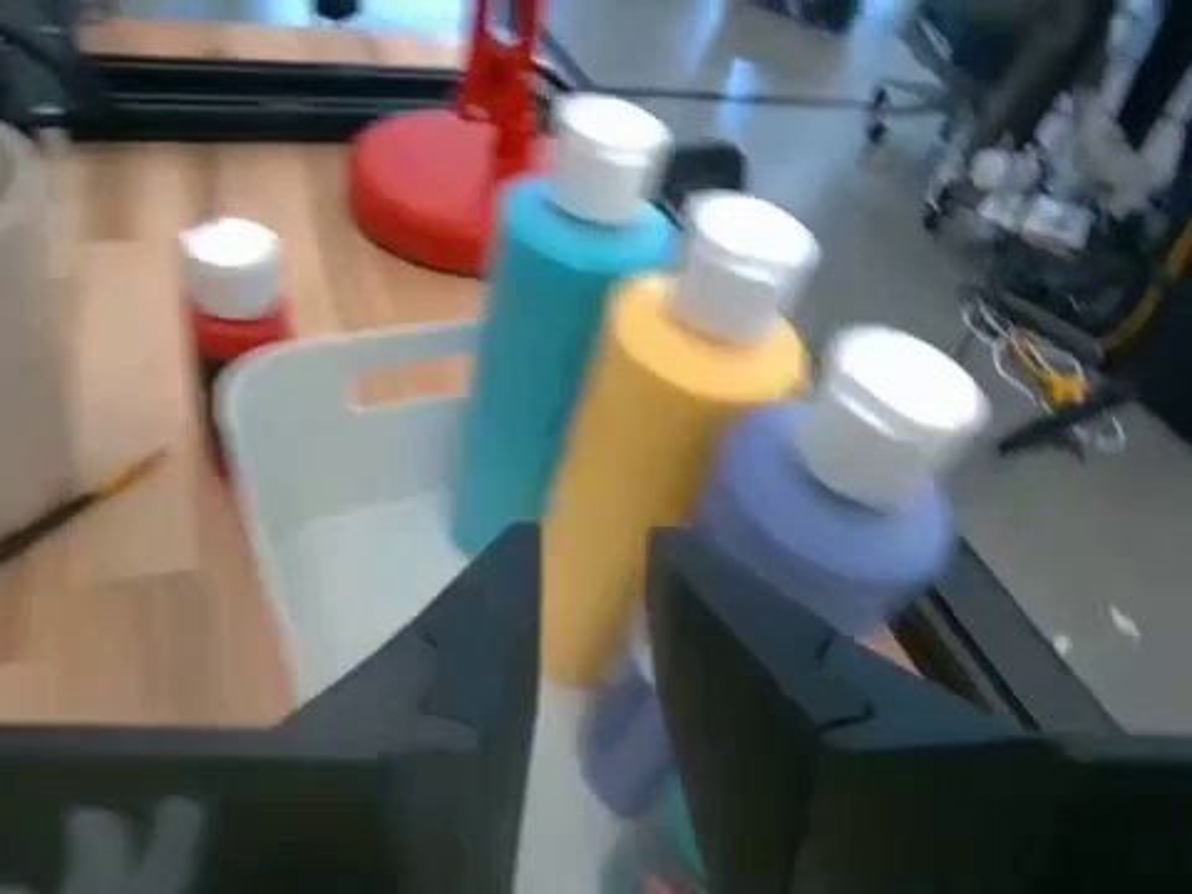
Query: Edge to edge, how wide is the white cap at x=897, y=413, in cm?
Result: About 2.8 centimeters
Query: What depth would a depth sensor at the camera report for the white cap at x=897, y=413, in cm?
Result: About 14.0 centimeters
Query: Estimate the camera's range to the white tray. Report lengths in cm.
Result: About 29.0 centimeters
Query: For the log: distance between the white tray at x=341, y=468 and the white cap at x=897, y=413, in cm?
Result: About 20.0 centimeters
